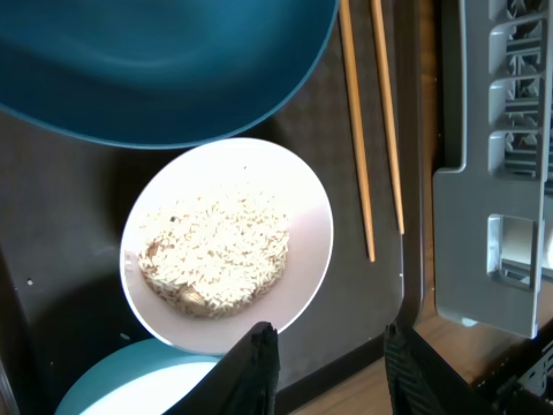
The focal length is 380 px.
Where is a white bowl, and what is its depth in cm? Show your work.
Position in the image: (236, 160)
Opposite edges: (122, 283), (328, 206)
Size in pixels = √((328 - 122)² + (283 - 206)²) = 220 px
Physical size ≈ 11.8 cm
Distance from the camera = focal length × physical size / size in pixels = 380 × 11.8 / 220 = 20.4 cm
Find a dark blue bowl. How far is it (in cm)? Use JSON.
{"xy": [142, 74], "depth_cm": 20.0}
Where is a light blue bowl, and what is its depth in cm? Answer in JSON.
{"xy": [138, 380], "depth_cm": 16.8}
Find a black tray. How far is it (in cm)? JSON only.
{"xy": [50, 186], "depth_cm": 18.6}
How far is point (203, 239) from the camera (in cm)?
21.9
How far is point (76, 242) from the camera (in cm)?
19.7
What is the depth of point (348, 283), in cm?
31.7
